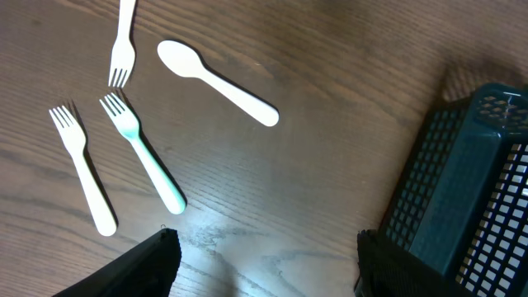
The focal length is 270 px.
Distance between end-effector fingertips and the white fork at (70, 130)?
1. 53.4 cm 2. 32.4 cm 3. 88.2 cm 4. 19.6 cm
2. 32.4 cm
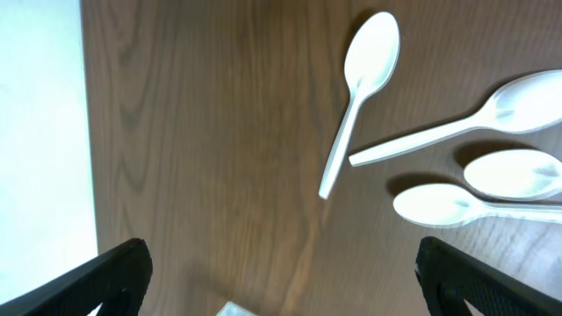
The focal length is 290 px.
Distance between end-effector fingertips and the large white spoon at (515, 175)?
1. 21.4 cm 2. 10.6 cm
1. 21.4 cm
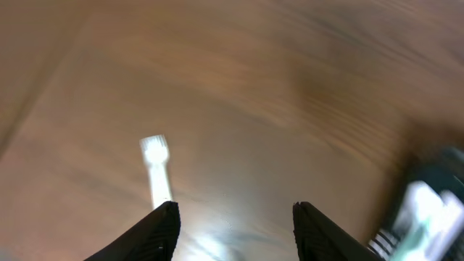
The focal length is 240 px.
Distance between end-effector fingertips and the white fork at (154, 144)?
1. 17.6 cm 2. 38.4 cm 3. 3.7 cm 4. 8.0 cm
2. 38.4 cm
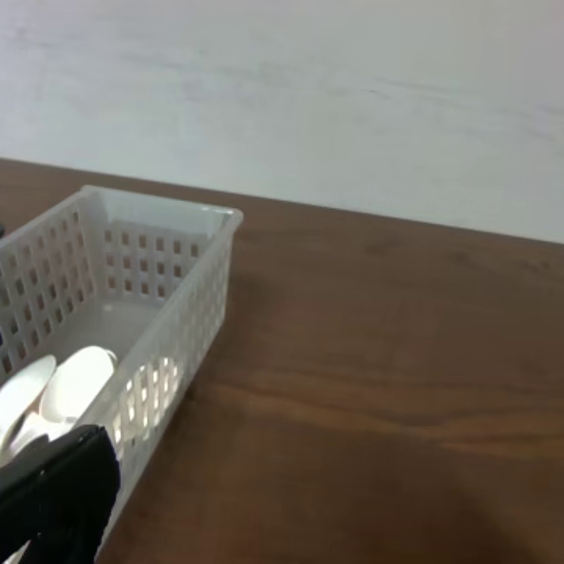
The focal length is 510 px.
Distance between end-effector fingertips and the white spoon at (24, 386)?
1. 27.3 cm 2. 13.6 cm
1. 27.3 cm
